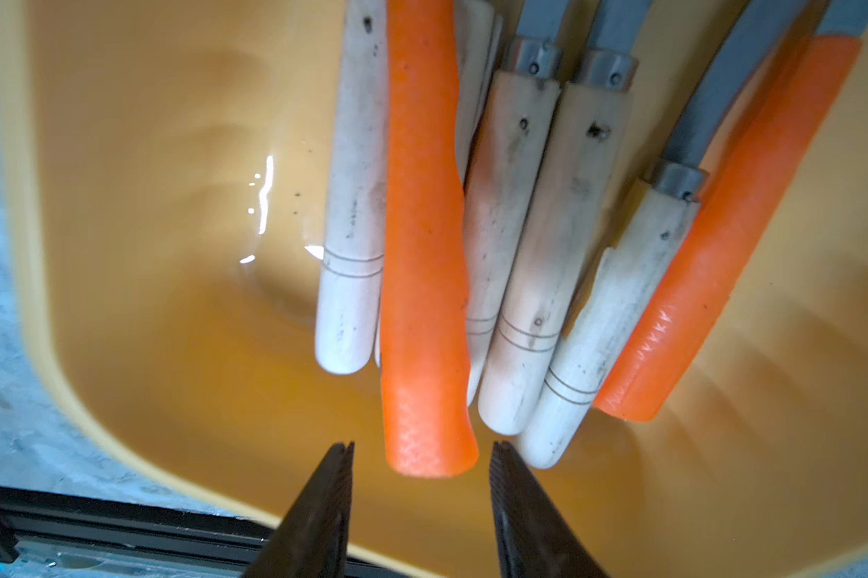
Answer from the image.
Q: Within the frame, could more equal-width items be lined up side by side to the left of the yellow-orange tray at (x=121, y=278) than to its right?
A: no
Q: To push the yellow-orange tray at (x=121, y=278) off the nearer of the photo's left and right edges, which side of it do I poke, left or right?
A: right
